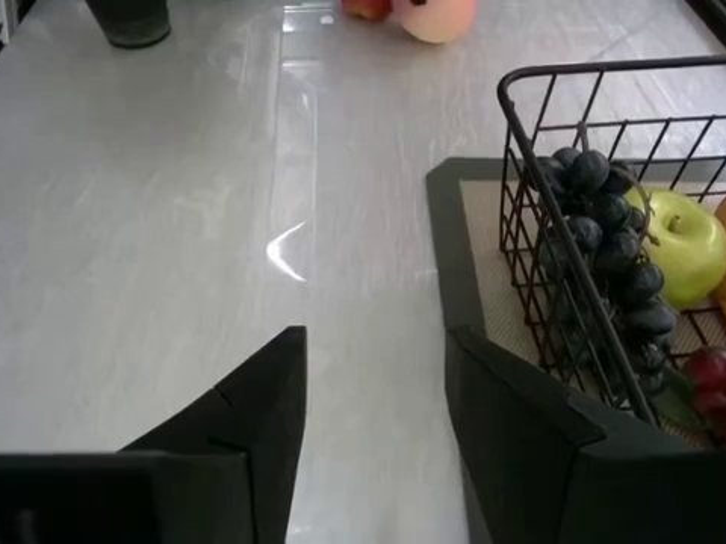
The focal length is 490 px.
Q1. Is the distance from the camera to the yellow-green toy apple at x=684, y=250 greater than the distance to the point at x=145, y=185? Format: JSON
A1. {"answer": false}

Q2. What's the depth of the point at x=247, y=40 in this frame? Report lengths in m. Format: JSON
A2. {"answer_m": 0.478}

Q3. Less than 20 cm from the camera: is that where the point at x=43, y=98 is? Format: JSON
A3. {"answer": false}

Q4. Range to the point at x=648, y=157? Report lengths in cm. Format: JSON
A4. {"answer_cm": 37.0}

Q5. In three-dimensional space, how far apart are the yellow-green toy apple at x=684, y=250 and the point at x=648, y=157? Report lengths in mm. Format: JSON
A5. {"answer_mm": 137}

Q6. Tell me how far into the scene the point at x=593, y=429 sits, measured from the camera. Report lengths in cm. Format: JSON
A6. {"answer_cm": 6.5}

